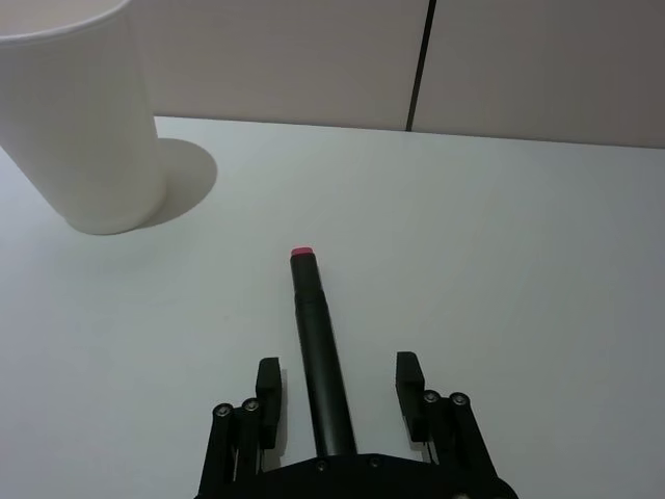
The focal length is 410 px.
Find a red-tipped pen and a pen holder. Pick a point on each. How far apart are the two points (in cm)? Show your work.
Red-tipped pen: at (314, 333), depth ≈ 18.4 cm
Pen holder: at (78, 125), depth ≈ 18.0 cm
Gap in the image plane ≈ 14.0 cm
Depth gap = 18.4 − 18.0 = 0.4 cm
Straight-line distance = √(gap in the image plane² + depth gap²) = √(14.0² + 0.4²) = 14.0 cm
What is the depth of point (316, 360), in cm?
17.6
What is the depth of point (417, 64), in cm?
27.3
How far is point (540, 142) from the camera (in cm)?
30.1
